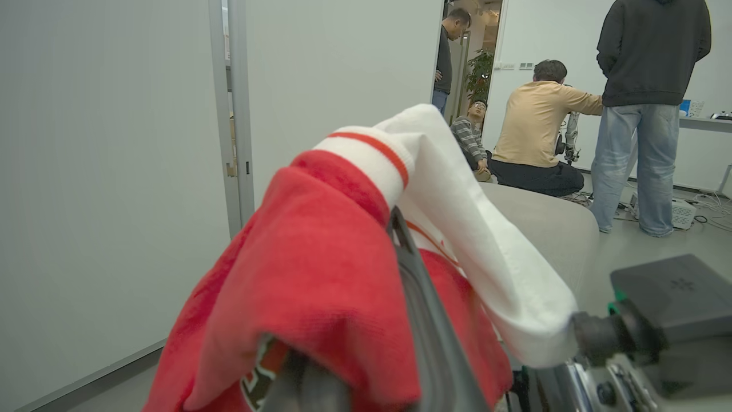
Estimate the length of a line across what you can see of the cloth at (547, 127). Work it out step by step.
Physical size ≈ 51.4 cm
Edge pixels: (537, 167), (560, 84)
Apparent size = √((560 - 537)² + (167 - 84)²) = 86 px
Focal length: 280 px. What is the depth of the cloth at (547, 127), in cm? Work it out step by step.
Depth = focal length × physical size / apparent size = 280 × 51.4 / 86 = 167.3 cm
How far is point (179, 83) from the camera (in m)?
0.587
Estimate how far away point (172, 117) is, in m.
0.593
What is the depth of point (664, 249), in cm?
163.3
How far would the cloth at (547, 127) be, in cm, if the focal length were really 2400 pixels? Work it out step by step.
Depth = focal length × physical size / apparent size = 2400 × 51.4 / 86 = 1434.4 cm
